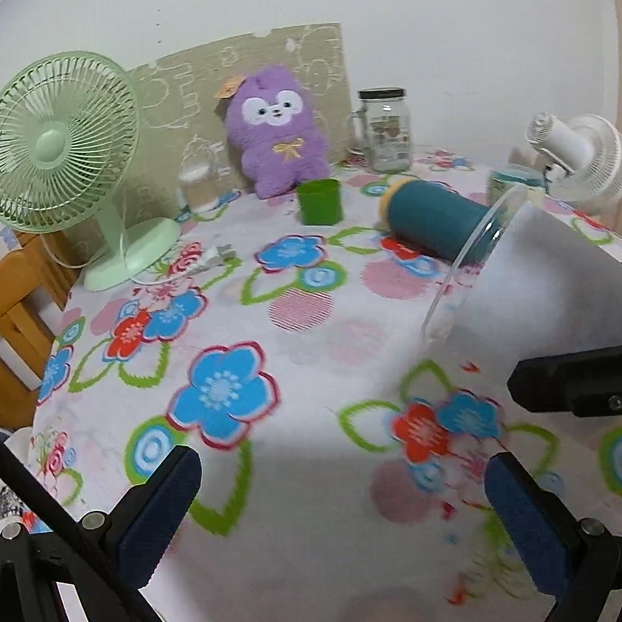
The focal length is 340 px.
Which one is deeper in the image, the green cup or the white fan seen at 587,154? The white fan
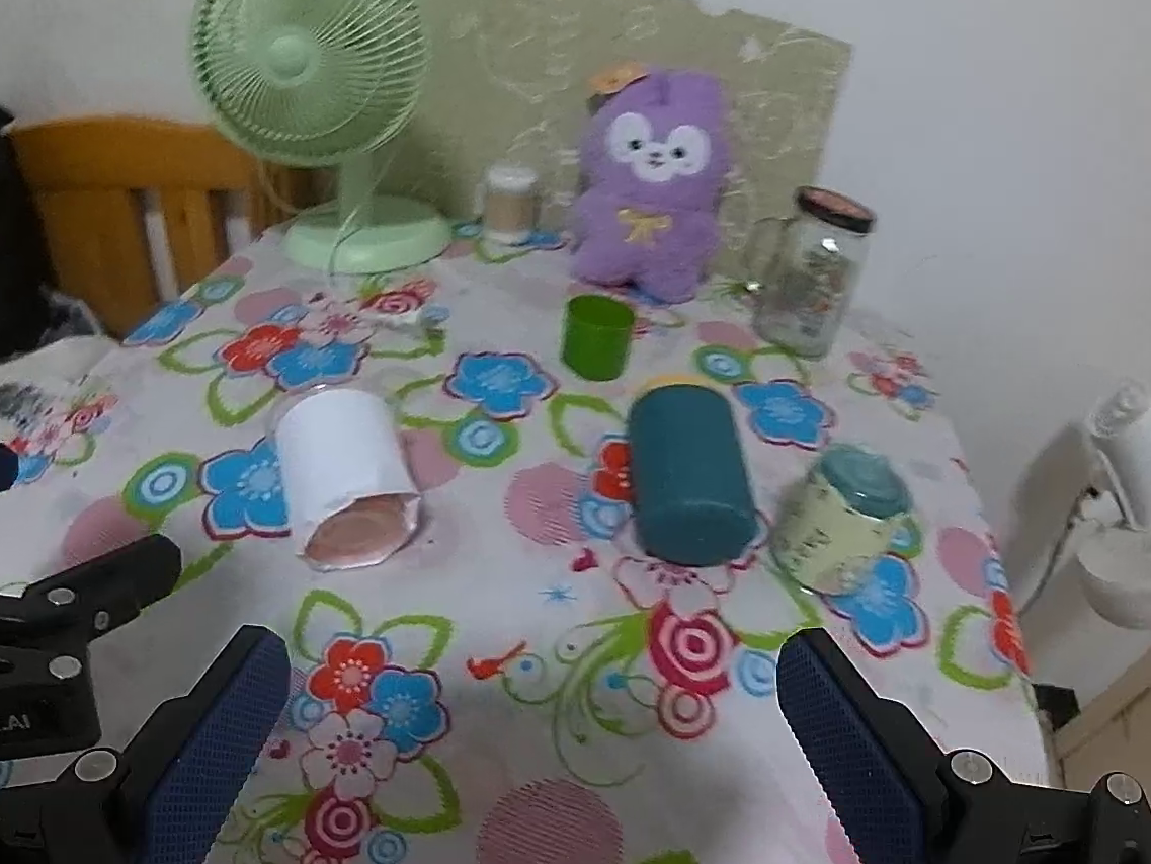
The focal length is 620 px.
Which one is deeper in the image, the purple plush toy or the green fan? The purple plush toy
